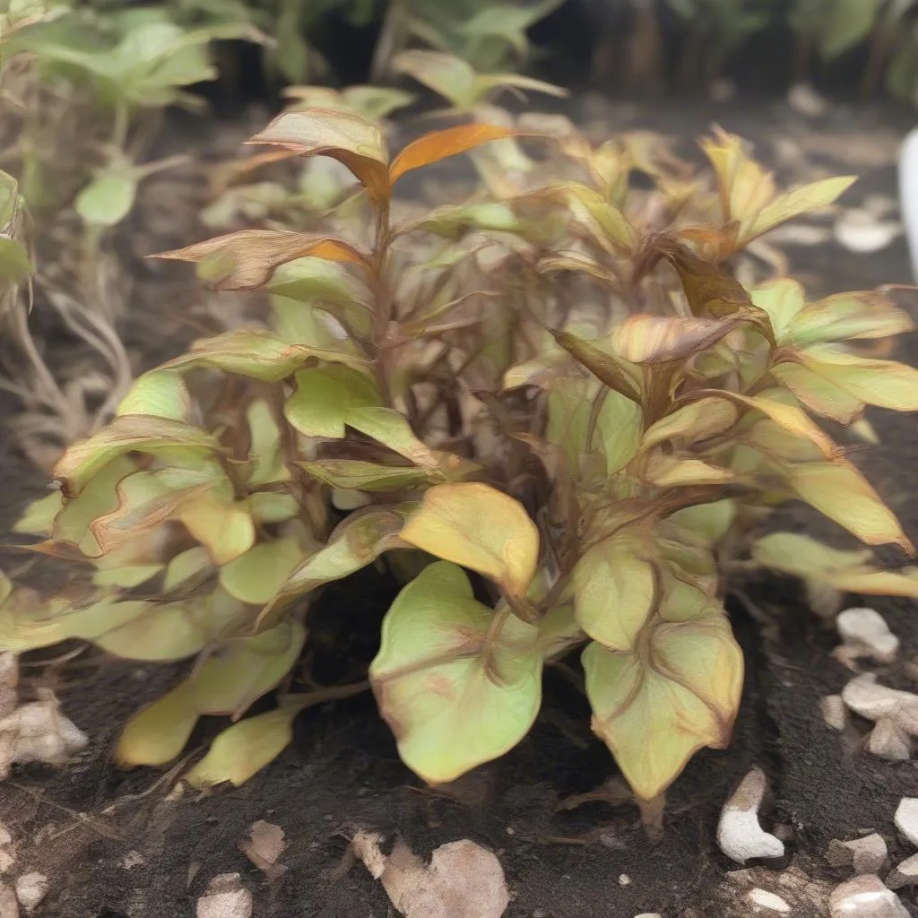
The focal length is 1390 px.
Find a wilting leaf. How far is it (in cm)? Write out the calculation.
Position in the image: (454, 677)
Endpoints: (436, 563), (469, 768)
Size in pixels = sqrt((469 - 436)**2 + (768 - 563)**2) = 208 px
Real size ~ 7.1 cm
Depth = focal length * real size / size in pixels = 1390 * 7.1 / 208 = 47.4 cm
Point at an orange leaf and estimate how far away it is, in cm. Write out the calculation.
Position in the image: (258, 255)
Endpoints: (153, 257), (353, 247)
Size in pixels = sqrt((353 - 153)**2 + (257 - 247)**2) = 200 px
Real size ~ 7.0 cm
Depth = focal length * real size / size in pixels = 1390 * 7.0 / 200 = 48.6 cm
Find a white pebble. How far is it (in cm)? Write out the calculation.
Position in the image: (747, 823)
Endpoints: (747, 861), (749, 772)
Size in pixels = sqrt((749 - 747)**2 + (861 - 772)**2) = 89 px
Real size ~ 3.3 cm
Depth = focal length * real size / size in pixels = 1390 * 3.3 / 89 = 51.5 cm
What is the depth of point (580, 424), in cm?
54.7
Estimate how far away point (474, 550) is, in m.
0.46
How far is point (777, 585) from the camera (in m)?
0.62
